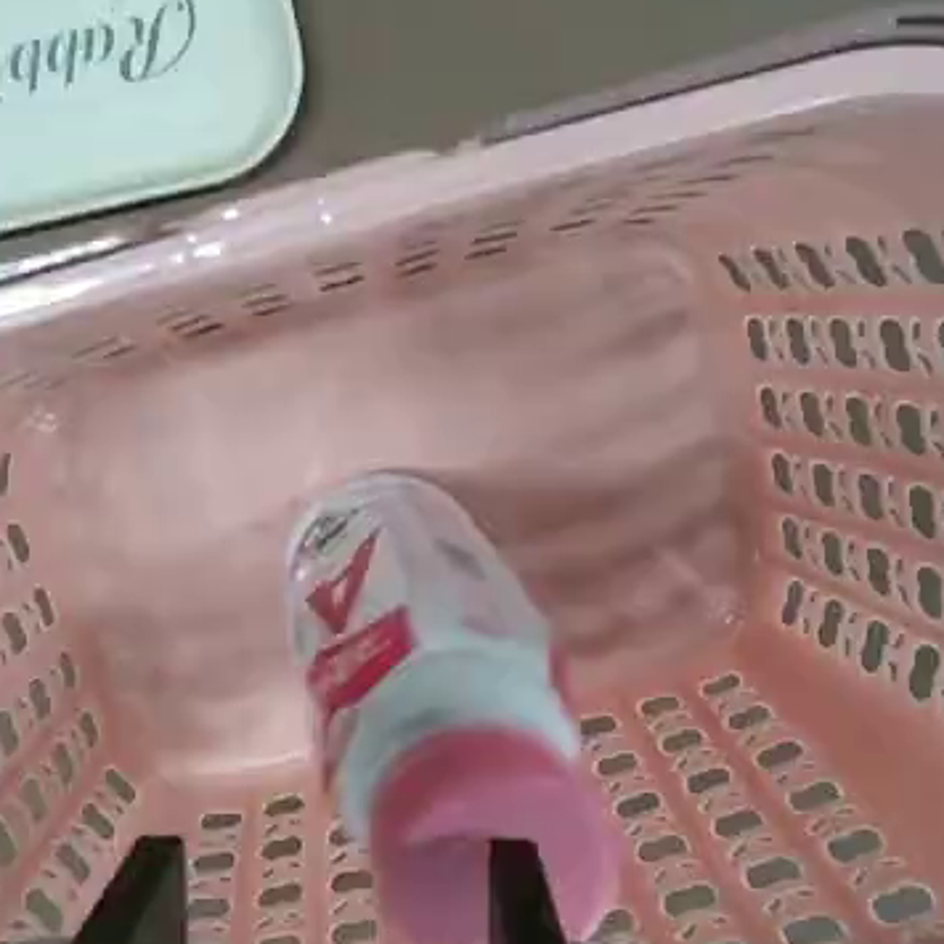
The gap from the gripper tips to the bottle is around 29 millimetres.
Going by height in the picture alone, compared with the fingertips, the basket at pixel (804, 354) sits higher.
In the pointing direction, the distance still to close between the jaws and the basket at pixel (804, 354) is 152 millimetres.
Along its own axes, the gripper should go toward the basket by 123 millimetres right and 89 millimetres up.
